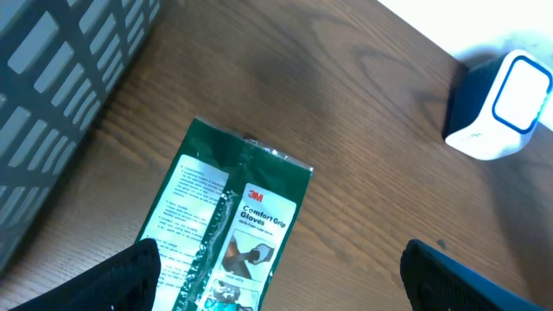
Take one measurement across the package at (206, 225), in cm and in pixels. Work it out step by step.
True size ≈ 13.5 cm
Edges: (152, 203), (280, 256)
Apparent size = √((280 − 152)² + (256 − 203)²) = 139 px
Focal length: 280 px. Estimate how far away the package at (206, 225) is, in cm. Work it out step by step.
Distance from the camera = focal length × true size ÷ apparent size = 280 × 13.5 ÷ 139 = 27.2 cm
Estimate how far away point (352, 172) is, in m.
0.339
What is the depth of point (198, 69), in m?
0.299
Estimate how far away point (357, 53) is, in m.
0.374
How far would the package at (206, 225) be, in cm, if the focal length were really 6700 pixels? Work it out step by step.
Distance from the camera = focal length × true size ÷ apparent size = 6700 × 13.5 ÷ 139 = 650.7 cm
